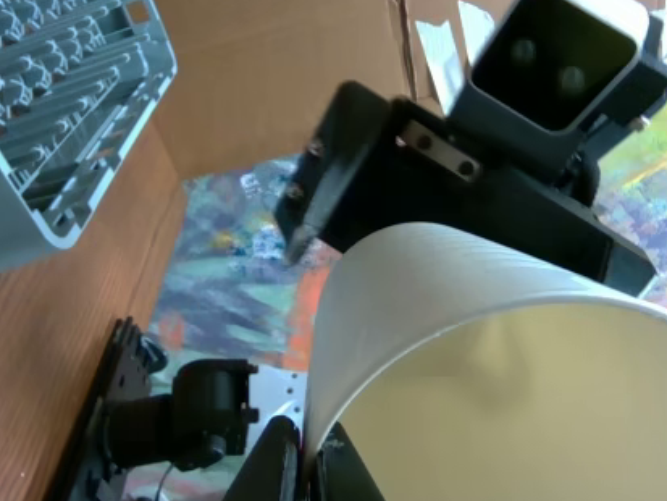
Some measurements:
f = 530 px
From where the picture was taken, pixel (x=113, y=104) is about 60.1 centimetres away.
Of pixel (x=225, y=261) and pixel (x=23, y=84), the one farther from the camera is pixel (x=225, y=261).
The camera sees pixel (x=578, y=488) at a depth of 12.3 centimetres.
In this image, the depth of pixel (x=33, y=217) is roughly 33.5 centimetres.
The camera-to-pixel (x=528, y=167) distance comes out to 22.0 centimetres.
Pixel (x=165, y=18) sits 76.6 centimetres from the camera.
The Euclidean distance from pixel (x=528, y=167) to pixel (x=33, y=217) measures 30.2 centimetres.
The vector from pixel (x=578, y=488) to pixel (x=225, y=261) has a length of 101.7 centimetres.
